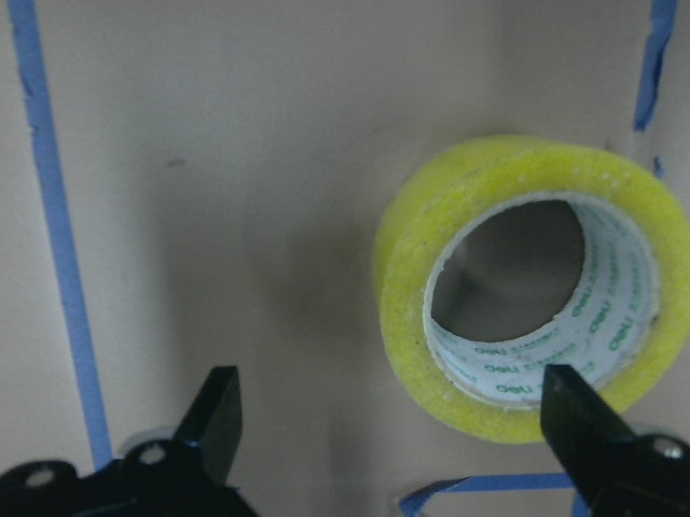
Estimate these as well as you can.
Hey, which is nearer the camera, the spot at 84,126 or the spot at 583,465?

The spot at 583,465

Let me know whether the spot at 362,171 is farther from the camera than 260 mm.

No

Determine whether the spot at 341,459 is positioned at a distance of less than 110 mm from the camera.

No

